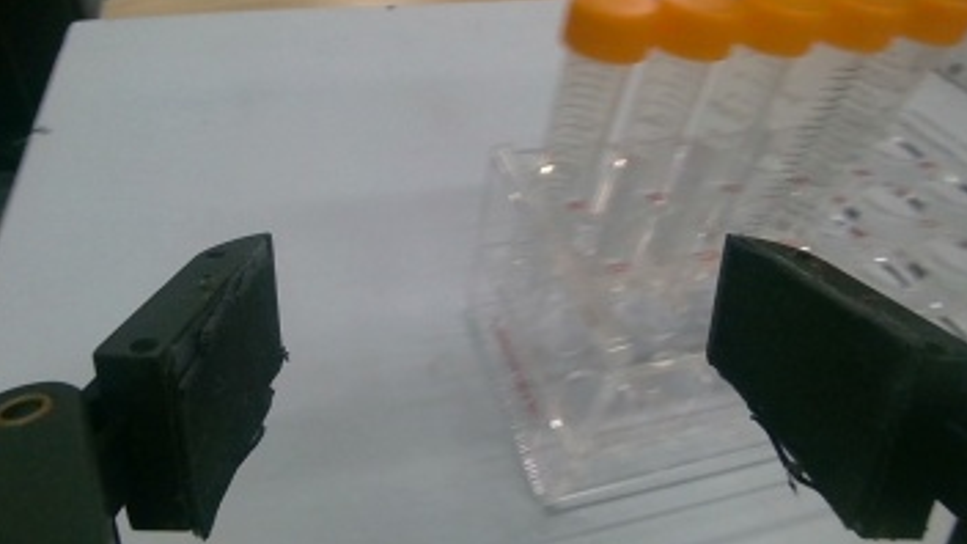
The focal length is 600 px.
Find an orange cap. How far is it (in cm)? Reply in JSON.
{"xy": [611, 34], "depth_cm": 13.0}
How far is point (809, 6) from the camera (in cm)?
14.0
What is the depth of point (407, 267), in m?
0.238
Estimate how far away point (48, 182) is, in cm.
26.0
